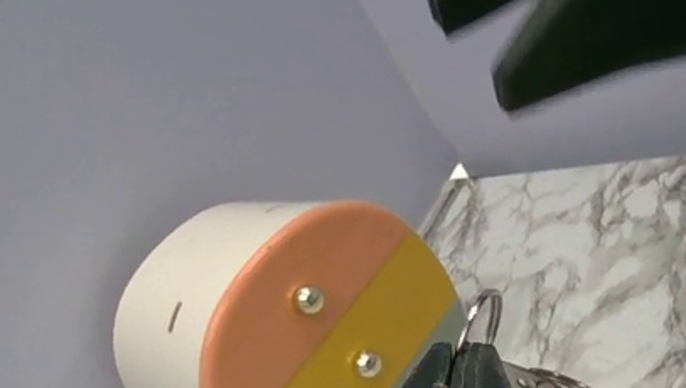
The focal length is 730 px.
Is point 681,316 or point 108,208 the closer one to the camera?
point 681,316

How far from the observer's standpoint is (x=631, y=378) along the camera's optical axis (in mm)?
561

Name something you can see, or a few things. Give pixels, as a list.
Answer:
- keyring (482,314)

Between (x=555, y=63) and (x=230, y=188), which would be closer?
(x=555, y=63)

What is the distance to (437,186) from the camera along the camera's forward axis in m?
0.983

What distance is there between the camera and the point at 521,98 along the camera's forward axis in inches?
6.12

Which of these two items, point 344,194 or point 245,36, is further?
point 344,194

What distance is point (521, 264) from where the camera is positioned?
29.88 inches

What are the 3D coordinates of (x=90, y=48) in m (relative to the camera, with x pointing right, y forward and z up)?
(-0.203, 0.673, 0.118)

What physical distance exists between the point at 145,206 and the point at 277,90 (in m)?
0.197

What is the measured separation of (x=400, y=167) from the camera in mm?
935

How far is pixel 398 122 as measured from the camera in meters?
0.940

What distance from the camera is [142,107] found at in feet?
2.297

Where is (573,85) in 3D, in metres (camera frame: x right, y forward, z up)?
(0.050, 0.155, 0.024)

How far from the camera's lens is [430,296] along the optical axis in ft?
1.983

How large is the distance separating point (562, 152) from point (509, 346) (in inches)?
12.81

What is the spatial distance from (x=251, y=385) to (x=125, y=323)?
0.153 metres

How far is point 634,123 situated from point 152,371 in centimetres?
57.6
